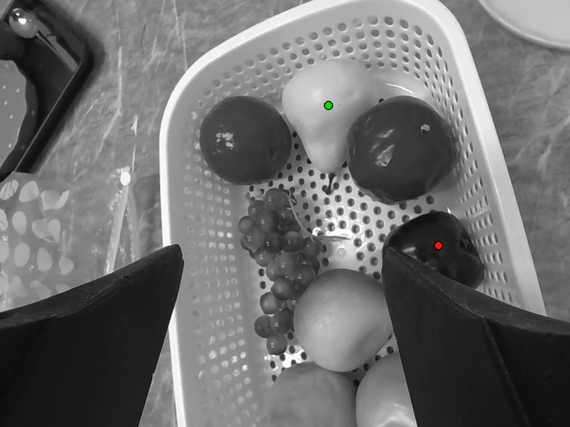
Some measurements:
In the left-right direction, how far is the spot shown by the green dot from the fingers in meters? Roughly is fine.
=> right 0.03 metres
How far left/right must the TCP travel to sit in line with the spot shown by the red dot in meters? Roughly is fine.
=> right 0.10 metres
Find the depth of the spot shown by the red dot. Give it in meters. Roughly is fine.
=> around 0.23 metres
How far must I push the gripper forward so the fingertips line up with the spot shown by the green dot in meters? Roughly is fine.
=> around 0.15 metres
